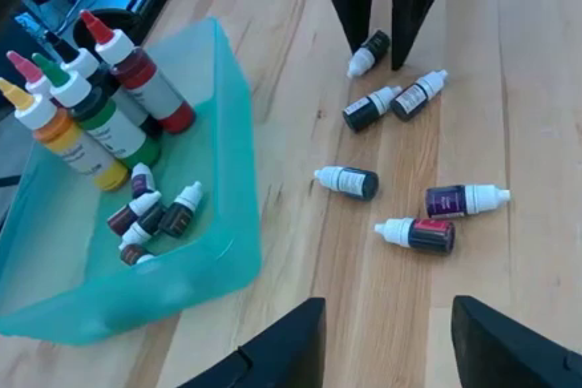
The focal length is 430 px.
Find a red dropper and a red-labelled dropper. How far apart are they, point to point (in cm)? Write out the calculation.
Red dropper: at (32, 73), depth ≈ 35.6 cm
Red-labelled dropper: at (134, 72), depth ≈ 36.7 cm
Gap across the image ≈ 8.1 cm
Depth gap = 36.7 - 35.6 = 1.1 cm
Distance = √(gap across the image² + depth gap²) = √(8.1² + 1.1²) = 8.2 cm
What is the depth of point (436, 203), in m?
0.260
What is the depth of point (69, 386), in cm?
30.3
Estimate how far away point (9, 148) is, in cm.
246.9
